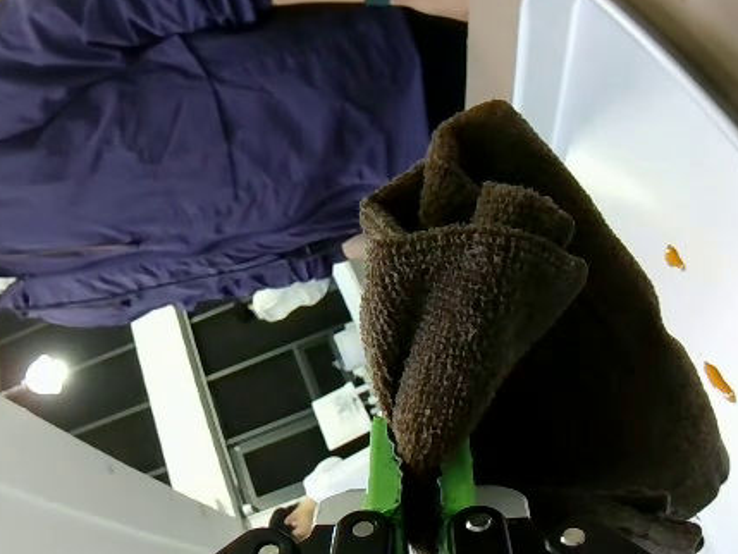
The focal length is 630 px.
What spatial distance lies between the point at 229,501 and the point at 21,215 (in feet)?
20.071

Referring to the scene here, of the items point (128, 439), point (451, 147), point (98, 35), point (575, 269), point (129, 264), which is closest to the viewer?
point (575, 269)

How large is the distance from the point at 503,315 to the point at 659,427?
0.060m

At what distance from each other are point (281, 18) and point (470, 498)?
536 millimetres

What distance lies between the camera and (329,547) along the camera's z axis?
0.329ft

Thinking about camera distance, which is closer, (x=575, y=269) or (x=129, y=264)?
(x=575, y=269)

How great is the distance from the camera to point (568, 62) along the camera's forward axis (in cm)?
34.1

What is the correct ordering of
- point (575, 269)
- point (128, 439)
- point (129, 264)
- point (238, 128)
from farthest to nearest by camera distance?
point (128, 439) → point (129, 264) → point (238, 128) → point (575, 269)

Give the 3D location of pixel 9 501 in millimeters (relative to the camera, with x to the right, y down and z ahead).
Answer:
(-1602, 1033, 2391)

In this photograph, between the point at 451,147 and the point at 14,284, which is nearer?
the point at 451,147

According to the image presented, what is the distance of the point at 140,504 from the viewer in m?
3.920

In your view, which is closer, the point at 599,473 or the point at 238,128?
the point at 599,473

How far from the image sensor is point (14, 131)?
1.763 feet

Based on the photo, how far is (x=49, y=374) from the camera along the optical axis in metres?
4.878

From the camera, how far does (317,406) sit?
241.80 inches

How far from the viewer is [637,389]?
0.143 metres

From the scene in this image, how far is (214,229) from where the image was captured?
0.635 metres

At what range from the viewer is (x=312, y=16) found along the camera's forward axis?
0.561 metres

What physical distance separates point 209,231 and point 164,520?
14.082 ft

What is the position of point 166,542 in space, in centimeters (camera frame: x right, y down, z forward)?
(-142.6, 193.5, 409.6)

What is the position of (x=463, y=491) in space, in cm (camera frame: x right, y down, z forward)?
(1.8, 4.0, 11.2)

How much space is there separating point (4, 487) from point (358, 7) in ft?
9.019

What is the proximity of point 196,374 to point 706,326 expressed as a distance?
653.5cm
